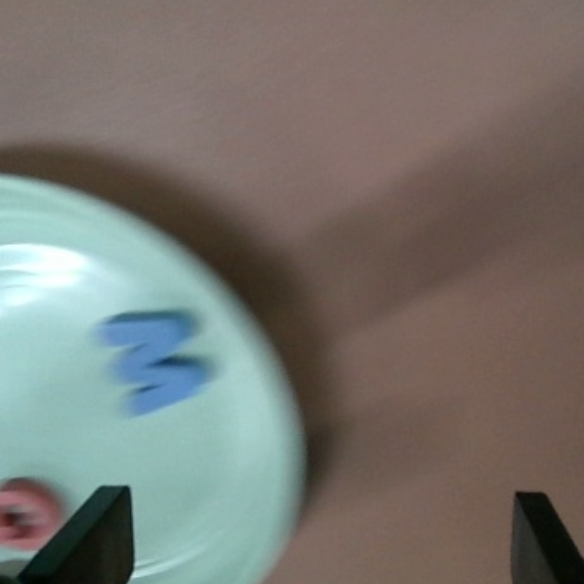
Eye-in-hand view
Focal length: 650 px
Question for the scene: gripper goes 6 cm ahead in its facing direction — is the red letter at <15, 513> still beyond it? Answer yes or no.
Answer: Yes.
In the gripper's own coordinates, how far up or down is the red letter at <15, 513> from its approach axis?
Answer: Down 4.2 cm.
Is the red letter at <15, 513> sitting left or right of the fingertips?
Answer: Left.
